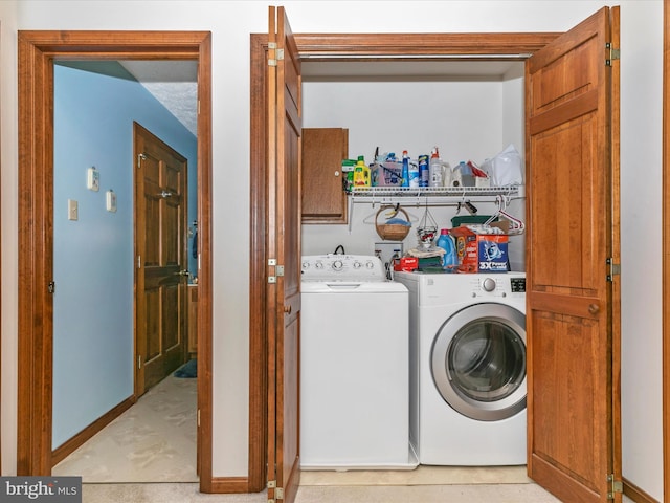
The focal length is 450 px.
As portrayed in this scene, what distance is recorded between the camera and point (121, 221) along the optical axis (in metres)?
3.19

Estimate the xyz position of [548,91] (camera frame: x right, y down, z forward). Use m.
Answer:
(0.96, -0.72, 2.05)

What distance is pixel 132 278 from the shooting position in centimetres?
334

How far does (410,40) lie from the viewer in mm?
2115

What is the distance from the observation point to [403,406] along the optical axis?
2250 millimetres

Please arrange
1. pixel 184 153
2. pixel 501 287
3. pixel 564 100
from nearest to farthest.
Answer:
pixel 564 100, pixel 501 287, pixel 184 153

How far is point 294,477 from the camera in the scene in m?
2.03

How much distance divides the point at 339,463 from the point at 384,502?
1.03ft

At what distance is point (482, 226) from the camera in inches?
104

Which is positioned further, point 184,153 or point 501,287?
point 184,153

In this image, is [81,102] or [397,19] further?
[81,102]

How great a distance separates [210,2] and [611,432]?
97.8 inches

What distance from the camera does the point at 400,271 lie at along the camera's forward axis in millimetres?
2826

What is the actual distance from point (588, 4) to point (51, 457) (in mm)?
3379

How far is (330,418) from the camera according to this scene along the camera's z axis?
2236 millimetres

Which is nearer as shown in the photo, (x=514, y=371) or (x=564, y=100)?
(x=564, y=100)

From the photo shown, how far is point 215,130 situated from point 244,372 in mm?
1127

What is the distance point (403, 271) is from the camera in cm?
277

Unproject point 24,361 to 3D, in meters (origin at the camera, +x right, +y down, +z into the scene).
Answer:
(-1.41, 0.50, 2.06)

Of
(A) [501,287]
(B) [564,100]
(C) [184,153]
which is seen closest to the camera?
(B) [564,100]

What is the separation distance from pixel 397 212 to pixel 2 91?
90.9 inches

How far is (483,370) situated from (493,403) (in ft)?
0.56

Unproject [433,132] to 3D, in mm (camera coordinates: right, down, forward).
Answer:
(712, -856, 3271)
